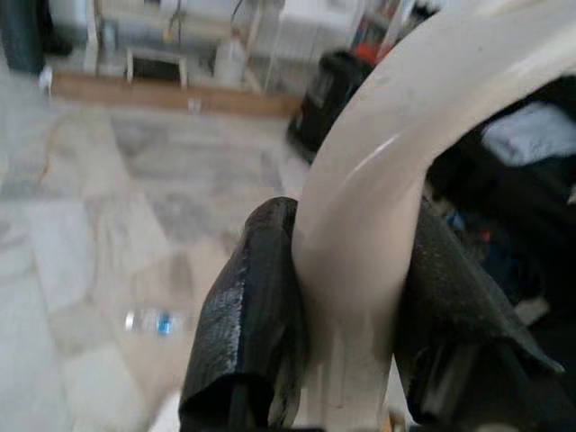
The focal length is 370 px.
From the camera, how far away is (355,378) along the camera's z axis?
0.236 ft

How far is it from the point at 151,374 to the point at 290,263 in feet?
2.74

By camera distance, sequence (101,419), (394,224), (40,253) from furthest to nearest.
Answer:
1. (40,253)
2. (101,419)
3. (394,224)

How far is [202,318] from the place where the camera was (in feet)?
0.20

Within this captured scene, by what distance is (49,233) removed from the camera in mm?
943

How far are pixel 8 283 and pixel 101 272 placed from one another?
188 mm

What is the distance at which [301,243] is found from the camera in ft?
0.20

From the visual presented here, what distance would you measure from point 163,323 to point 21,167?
2.261 ft

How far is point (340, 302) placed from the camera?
6.5 centimetres

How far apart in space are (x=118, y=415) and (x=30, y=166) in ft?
2.64

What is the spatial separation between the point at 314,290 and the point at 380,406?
39 mm

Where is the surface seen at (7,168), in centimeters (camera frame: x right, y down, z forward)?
(-82.9, -12.7, 106.8)

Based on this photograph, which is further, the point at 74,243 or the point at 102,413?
the point at 74,243

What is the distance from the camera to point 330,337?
0.07 m

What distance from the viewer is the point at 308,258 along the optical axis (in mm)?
61

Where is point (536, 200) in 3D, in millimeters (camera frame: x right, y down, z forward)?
(613, -29, 897)

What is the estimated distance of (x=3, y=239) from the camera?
2.944 feet

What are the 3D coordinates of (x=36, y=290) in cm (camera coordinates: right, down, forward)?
(-58.1, 18.0, 83.3)

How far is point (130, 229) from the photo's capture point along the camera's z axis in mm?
1022

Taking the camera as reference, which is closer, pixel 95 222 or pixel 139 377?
pixel 139 377

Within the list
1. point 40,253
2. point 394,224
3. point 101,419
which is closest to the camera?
point 394,224

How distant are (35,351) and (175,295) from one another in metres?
0.30

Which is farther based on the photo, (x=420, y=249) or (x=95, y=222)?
(x=95, y=222)
